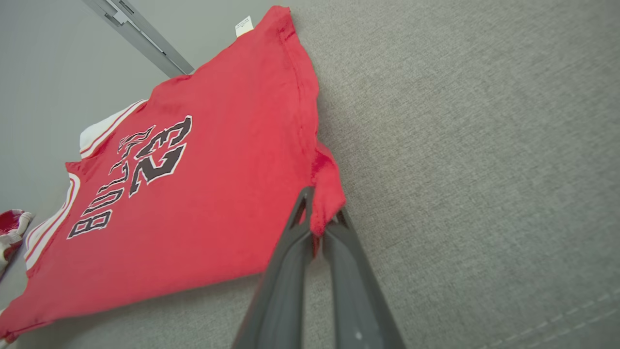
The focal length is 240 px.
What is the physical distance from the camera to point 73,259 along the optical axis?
0.215m

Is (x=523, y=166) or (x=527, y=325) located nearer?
(x=527, y=325)

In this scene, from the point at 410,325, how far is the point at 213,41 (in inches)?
30.48

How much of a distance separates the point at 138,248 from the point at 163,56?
0.672 meters

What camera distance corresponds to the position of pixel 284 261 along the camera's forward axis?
68mm

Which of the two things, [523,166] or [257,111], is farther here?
[257,111]

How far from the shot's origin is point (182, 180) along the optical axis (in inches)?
7.67

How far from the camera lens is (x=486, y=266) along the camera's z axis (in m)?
0.094

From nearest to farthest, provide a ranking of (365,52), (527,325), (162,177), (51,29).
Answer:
(527,325), (365,52), (162,177), (51,29)

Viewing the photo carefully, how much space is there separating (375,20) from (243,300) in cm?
23.4

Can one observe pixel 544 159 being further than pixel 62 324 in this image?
No

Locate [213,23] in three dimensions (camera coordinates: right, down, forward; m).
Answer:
(-0.259, -0.402, 0.629)

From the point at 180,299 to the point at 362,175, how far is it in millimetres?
144

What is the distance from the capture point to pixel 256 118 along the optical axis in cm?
19.0

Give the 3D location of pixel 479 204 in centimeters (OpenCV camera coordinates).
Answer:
(7.5, 1.4, 10.4)

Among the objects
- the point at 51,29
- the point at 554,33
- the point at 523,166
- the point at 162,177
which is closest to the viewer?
the point at 523,166

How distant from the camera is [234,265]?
0.137m

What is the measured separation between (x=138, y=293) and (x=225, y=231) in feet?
0.257

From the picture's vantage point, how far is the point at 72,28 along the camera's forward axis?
1.807 feet

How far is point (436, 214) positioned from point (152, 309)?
195 mm

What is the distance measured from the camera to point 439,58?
150 millimetres

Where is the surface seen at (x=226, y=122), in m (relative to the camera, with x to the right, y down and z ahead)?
(-0.073, -0.045, 0.209)

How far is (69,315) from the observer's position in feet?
0.595
